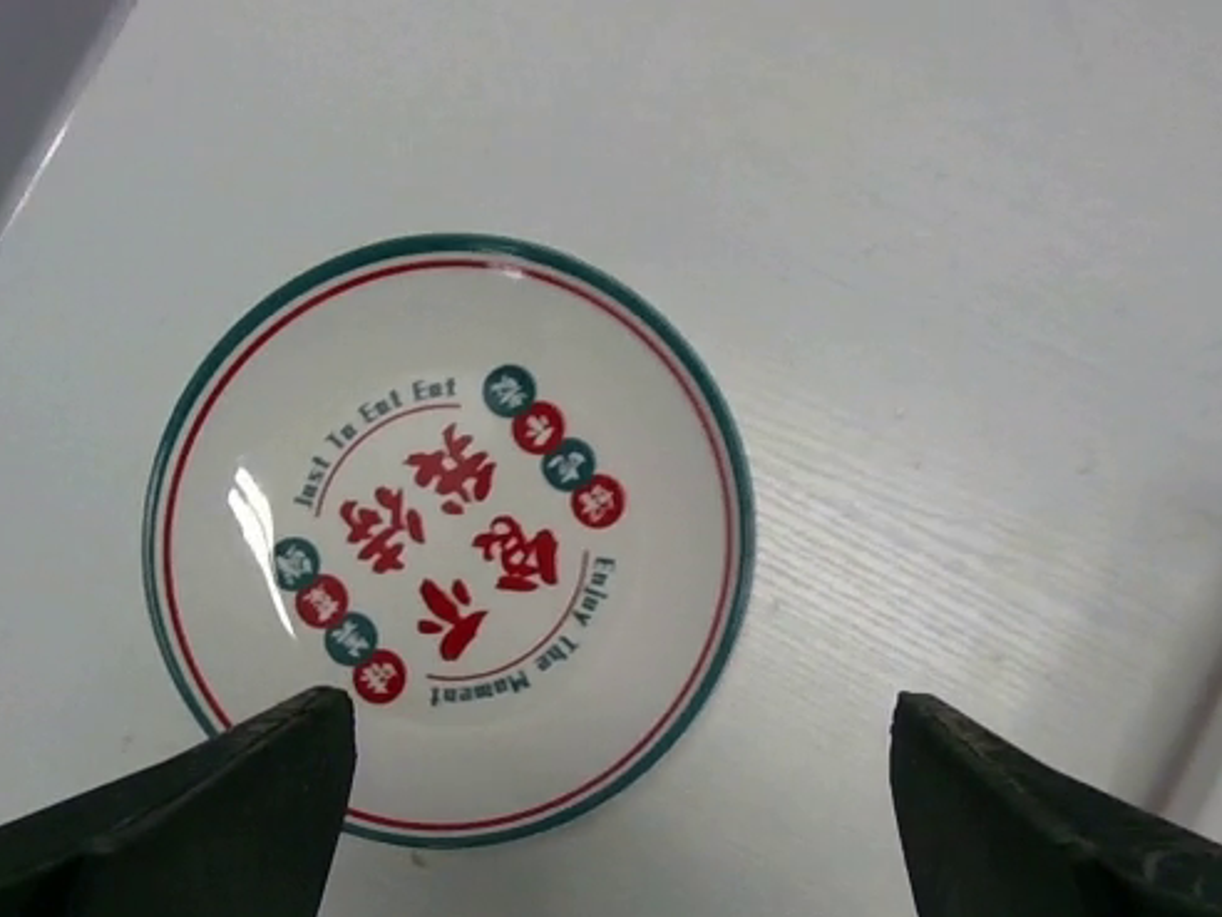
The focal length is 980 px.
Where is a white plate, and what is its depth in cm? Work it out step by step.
Location: (453, 493)
Edges: (205, 363), (700, 705)
Apparent span = sqrt((700 - 205)^2 + (705 - 363)^2) = 602 px
Real span: about 21.9 cm
Depth = focal length * real span / apparent span = 980 * 21.9 / 602 = 35.7 cm
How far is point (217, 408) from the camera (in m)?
0.355
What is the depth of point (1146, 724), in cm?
33.5
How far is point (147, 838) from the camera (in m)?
0.090
